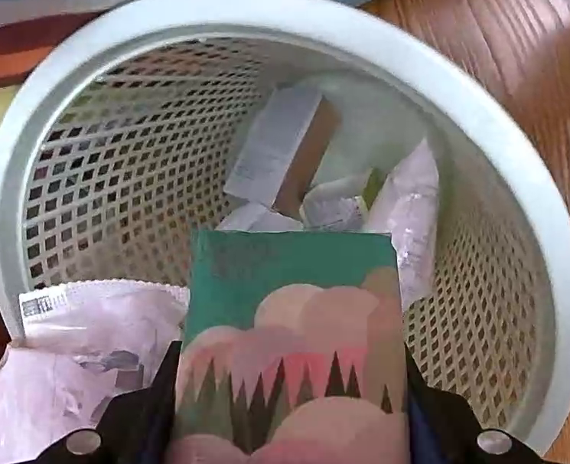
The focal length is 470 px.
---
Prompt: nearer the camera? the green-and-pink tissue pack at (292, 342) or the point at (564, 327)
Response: Going with the green-and-pink tissue pack at (292, 342).

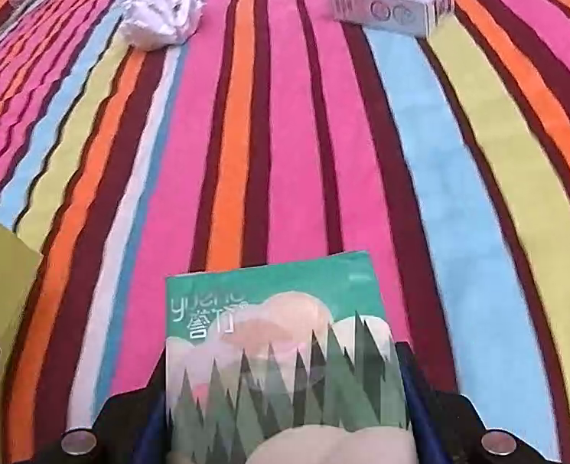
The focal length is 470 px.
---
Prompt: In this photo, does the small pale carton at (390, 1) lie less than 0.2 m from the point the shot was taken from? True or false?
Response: false

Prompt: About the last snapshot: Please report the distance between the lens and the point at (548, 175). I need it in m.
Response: I'd say 0.190 m.

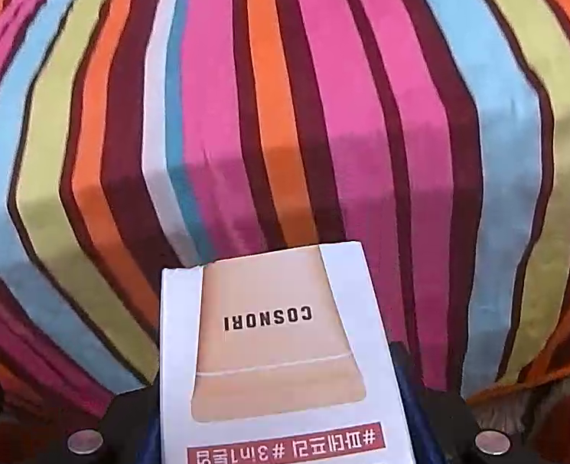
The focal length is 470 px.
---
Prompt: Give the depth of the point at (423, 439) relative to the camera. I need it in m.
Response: Roughly 0.078 m from the viewpoint.

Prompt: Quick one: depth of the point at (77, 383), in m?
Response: The depth is 0.338 m.

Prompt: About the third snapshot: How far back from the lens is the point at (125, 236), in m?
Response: Roughly 0.225 m from the viewpoint.

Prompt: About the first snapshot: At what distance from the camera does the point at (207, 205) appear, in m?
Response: Around 0.342 m.

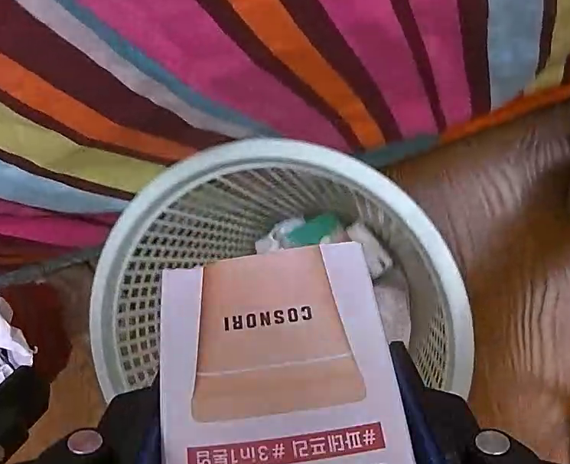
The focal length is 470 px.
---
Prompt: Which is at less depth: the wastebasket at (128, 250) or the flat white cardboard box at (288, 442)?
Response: It looks like the flat white cardboard box is nearer.

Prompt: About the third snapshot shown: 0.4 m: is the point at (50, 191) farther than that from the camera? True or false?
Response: false

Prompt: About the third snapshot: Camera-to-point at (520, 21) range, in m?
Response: Roughly 0.205 m from the viewpoint.

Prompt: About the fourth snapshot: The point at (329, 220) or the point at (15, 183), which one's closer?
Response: The point at (15, 183), by the look of it.

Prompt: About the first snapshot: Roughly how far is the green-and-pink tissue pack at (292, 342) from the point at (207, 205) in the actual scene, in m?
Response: Somewhere around 0.255 m.

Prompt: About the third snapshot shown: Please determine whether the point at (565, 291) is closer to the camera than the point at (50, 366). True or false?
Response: true

